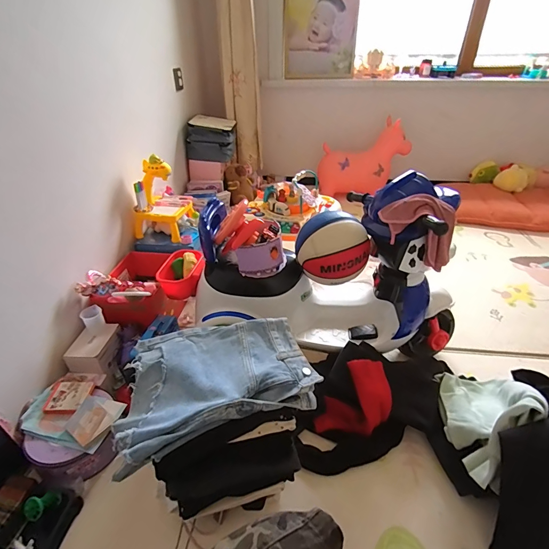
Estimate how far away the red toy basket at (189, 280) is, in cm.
108.4
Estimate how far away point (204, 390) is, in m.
0.620
